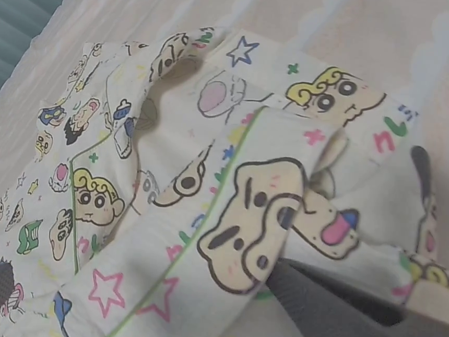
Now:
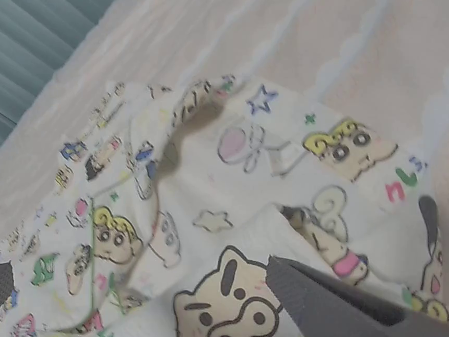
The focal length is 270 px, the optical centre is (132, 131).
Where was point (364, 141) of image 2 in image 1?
[350, 90]
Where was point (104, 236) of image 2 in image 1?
[84, 199]
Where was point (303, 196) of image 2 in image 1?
[287, 148]
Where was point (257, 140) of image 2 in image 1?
[238, 93]
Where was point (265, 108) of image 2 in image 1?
[246, 60]
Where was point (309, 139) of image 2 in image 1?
[292, 89]
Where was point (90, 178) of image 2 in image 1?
[69, 142]
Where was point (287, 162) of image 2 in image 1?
[270, 114]
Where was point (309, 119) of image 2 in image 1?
[292, 69]
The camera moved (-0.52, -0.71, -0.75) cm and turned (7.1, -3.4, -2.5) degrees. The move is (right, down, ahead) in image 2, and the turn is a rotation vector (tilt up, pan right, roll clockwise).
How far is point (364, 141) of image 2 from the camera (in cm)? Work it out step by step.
Same point in image 1: (350, 90)
Lens distortion: too large to triangulate
Depth by eye ~ 11.0 cm
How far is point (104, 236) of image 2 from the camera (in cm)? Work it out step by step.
Same point in image 1: (84, 199)
Lens distortion: small
Corrected for the turn = (84, 199) rotated by (-7.1, 3.4, 2.5) degrees = (95, 233)
Shift in x = 95 - 104 = -9 px, too small to triangulate
Depth by eye ~ 20.5 cm
